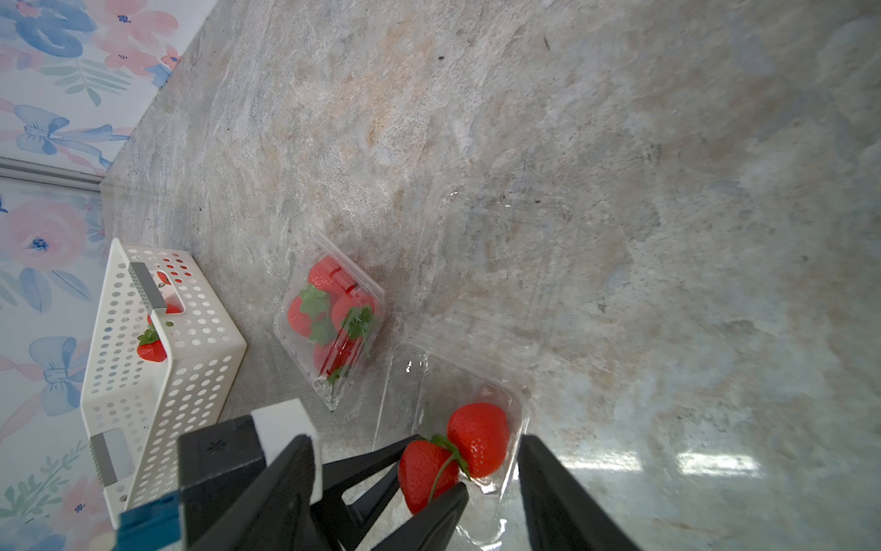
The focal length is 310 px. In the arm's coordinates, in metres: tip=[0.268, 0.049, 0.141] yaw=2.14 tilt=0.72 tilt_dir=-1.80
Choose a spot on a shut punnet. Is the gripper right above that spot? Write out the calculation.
Shut punnet: pixel (334, 315)
Going straight down, the gripper lands at: (524, 362)
Gap right in the picture ≈ -0.138 m
Gap up in the picture ≈ 0.024 m
Picture right, in the arm's axes = (cos(yaw), sin(yaw)) = (cos(2.14), sin(2.14)) = (-0.539, 0.842)
Picture up, in the arm's axes = (-sin(yaw), cos(yaw)) = (-0.842, -0.539)
Move = gap right * picture right + gap up * picture up = -0.138 * (-0.539, 0.842) + 0.024 * (-0.842, -0.539) = (0.054, -0.129) m
Target = tip + move = (0.268, 0.049) + (0.054, -0.129) = (0.322, -0.080) m
Length of the move = sqrt(0.054^2 + (-0.129)^2) = 0.140 m
Lined up (within 0.02 m)? 0.140 >= 0.02, so no
